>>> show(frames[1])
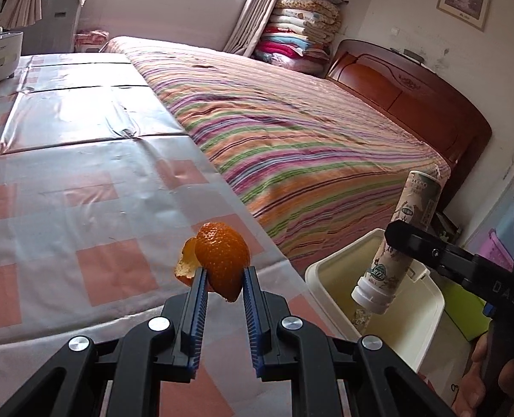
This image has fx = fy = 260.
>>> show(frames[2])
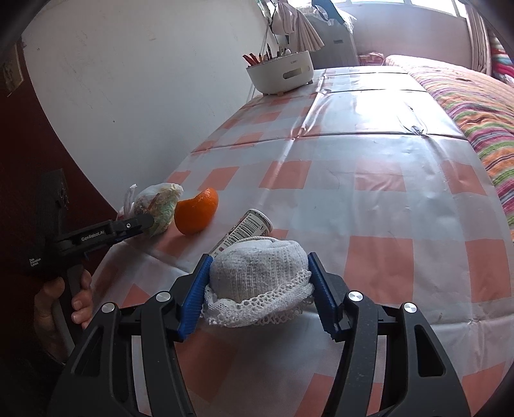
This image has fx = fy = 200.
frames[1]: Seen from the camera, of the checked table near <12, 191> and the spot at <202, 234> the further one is the checked table near <12, 191>.
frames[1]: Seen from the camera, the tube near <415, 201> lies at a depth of 164mm.
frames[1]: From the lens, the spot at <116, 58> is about 665mm away.
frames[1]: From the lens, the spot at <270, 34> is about 2417mm away.
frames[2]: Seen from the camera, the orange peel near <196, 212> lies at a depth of 215mm.
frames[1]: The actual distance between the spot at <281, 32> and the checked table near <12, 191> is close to 2884mm.
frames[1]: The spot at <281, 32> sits 2329mm from the camera.
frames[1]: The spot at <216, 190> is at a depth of 312mm.
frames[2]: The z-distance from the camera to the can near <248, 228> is 166mm.
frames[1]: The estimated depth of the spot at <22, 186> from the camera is 195mm.
